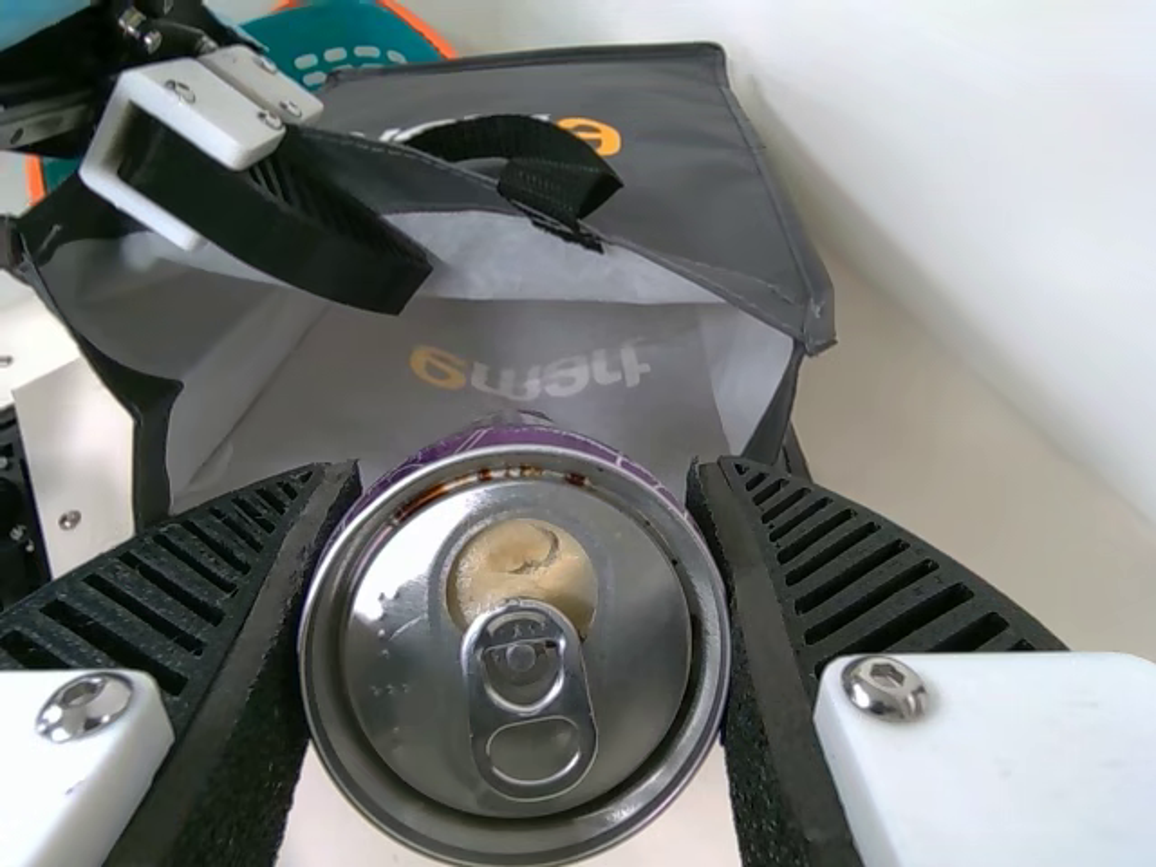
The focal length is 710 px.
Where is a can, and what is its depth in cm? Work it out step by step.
Location: (515, 645)
Edges: (336, 531), (694, 770)
Span in pixels = √((694 - 336)² + (770 - 531)²) = 430 px
Actual span ≈ 5.5 cm
Depth = focal length · actual span / span in pixels = 710 · 5.5 / 430 = 9.1 cm
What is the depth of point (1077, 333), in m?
0.393
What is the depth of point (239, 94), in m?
0.212
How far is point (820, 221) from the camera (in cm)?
53.3
